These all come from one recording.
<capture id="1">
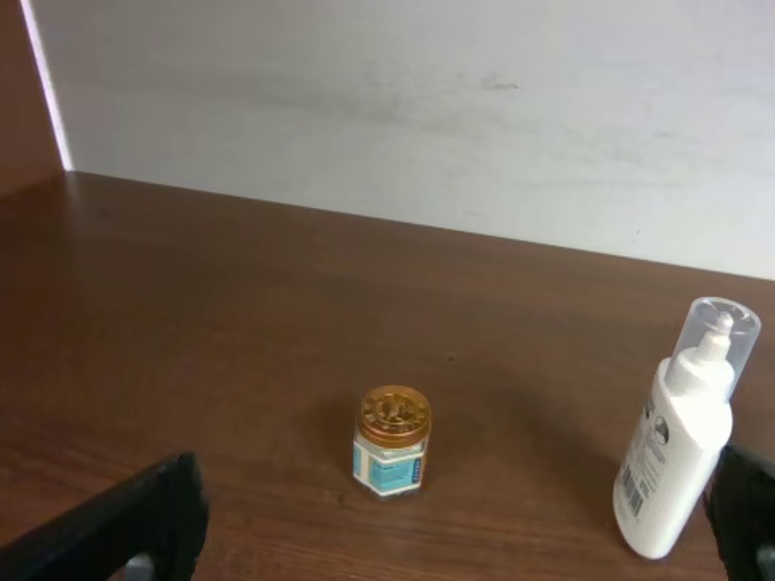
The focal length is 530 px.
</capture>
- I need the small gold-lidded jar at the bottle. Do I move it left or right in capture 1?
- right
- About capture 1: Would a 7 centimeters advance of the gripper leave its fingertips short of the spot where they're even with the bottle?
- yes
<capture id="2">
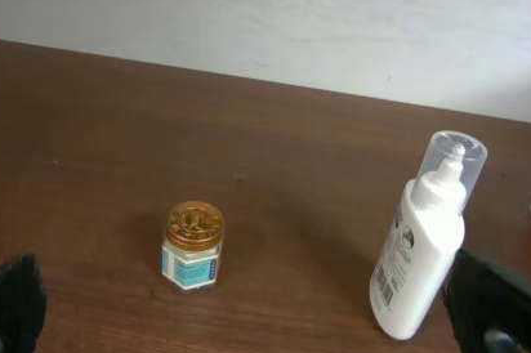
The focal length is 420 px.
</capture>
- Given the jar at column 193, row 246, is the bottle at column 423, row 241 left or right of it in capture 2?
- right
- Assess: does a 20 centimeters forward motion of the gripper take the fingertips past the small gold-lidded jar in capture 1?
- yes
